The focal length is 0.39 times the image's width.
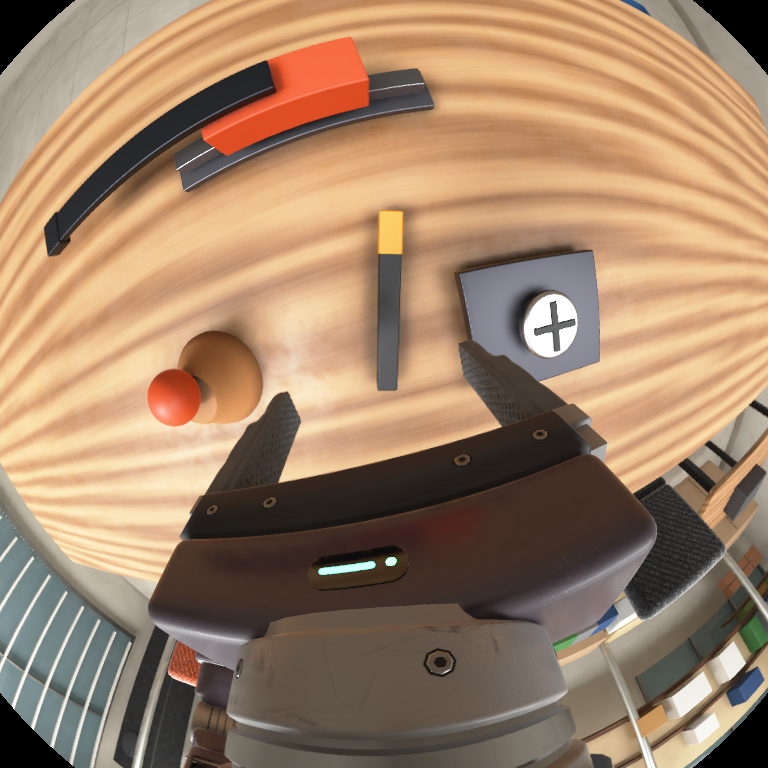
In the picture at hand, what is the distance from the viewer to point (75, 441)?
32.8cm

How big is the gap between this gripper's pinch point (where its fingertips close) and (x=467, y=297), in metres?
0.131

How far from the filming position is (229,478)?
0.341 feet

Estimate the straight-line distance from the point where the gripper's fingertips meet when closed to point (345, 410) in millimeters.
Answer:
144

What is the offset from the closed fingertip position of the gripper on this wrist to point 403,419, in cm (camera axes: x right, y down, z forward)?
(2.7, 4.0, 14.4)

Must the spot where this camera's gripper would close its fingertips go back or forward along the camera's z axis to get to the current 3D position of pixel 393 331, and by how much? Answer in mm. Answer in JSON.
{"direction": "forward", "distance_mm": 83}

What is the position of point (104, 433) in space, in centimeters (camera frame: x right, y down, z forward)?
(-45.0, 8.0, 32.3)

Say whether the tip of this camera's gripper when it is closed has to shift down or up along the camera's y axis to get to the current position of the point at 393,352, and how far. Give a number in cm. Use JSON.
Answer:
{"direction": "up", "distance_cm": 2.9}

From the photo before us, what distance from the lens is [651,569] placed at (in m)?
0.586

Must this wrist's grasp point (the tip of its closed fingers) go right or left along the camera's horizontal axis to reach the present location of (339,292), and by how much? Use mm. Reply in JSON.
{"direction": "left", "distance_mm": 38}

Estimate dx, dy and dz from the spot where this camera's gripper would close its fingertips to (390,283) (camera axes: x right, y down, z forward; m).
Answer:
(0.011, -0.088, 0.066)

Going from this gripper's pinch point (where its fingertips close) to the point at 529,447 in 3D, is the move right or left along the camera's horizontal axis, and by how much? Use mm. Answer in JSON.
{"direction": "right", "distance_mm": 39}

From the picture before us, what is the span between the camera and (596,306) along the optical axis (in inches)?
10.19

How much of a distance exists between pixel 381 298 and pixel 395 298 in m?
0.012

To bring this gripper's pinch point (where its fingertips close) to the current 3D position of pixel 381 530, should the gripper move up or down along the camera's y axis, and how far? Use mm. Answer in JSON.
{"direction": "down", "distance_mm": 29}

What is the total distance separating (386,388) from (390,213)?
0.164m

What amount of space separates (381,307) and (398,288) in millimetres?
23

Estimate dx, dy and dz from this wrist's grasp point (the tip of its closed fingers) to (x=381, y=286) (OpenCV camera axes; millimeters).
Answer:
(3, -86, 67)

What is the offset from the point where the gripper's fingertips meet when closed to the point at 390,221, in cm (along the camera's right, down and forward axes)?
(1.1, -14.0, 4.4)

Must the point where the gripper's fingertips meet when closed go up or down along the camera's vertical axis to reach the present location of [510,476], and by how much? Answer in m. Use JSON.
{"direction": "down", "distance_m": 0.020}
